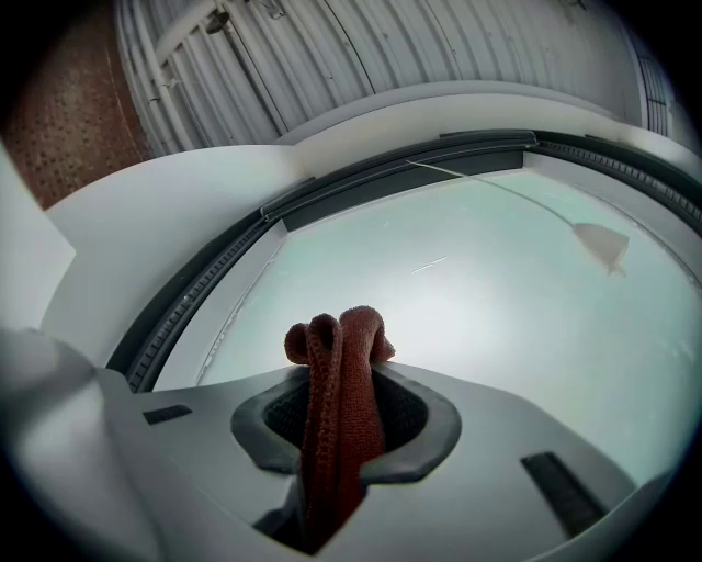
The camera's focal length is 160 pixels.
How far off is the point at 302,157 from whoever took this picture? 0.945 metres
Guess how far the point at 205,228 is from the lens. 0.318 metres
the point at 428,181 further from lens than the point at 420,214 Yes
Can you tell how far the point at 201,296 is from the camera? 0.215 metres
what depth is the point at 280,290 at 0.268 metres
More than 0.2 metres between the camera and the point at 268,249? Yes
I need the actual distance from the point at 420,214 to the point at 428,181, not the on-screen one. 0.171 metres
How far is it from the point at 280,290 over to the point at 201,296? 0.135 metres
